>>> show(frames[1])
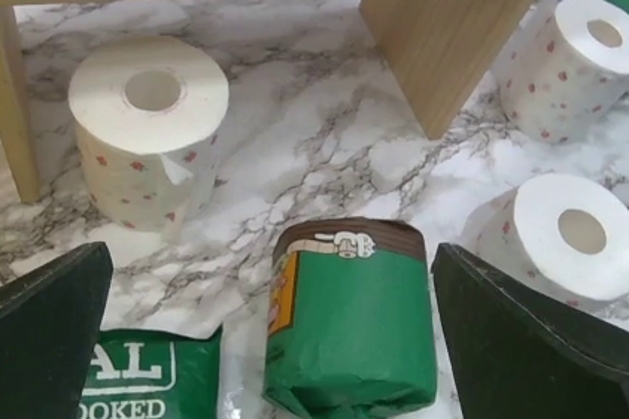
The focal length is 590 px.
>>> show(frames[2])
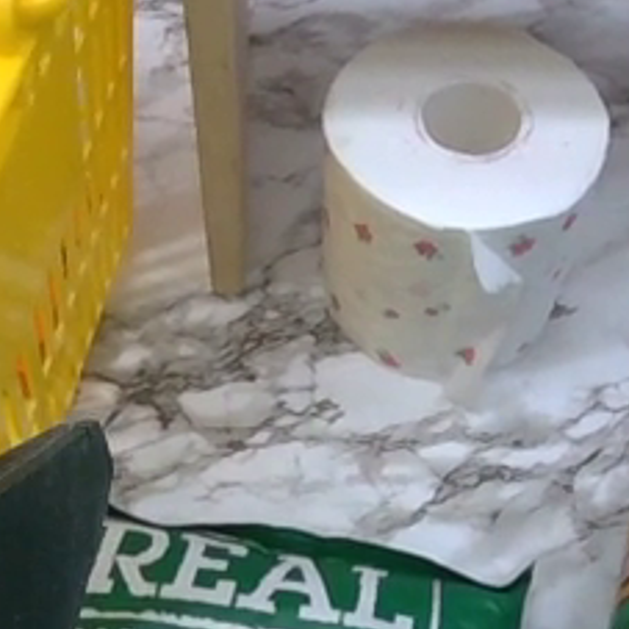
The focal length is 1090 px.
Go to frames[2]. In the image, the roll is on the right.
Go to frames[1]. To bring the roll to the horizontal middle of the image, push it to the left.
